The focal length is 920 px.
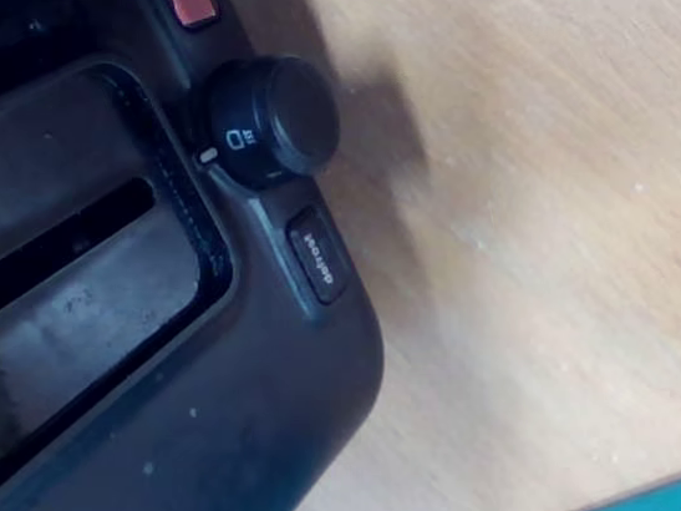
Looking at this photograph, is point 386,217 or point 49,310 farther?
point 386,217

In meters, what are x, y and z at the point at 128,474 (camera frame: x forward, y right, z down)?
(0.229, -0.051, 0.053)

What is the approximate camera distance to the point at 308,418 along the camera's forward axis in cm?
28.6

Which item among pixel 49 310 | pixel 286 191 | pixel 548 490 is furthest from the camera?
pixel 548 490

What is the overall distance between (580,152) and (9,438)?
18.0 centimetres

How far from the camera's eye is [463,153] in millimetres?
310

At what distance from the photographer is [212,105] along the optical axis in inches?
10.35

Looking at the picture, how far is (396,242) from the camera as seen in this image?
1.127 ft

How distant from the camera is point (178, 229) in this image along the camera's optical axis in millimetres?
255

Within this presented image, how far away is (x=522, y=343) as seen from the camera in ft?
1.096

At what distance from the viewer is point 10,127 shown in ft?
0.727

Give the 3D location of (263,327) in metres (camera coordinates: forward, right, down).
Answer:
(0.272, -0.023, 0.021)

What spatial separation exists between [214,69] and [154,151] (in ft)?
0.110

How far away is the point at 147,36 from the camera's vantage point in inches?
10.10

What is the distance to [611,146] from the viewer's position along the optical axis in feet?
0.918

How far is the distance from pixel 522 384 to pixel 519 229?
6.7 cm

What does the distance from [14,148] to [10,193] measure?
1.0 centimetres

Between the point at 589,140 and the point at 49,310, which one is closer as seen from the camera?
the point at 49,310

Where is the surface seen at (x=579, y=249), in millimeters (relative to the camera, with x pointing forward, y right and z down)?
(303, 80, -2)

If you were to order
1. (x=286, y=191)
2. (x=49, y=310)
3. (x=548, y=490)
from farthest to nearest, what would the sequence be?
(x=548, y=490), (x=286, y=191), (x=49, y=310)

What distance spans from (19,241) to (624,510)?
242 mm

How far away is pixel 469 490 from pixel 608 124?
18.1cm
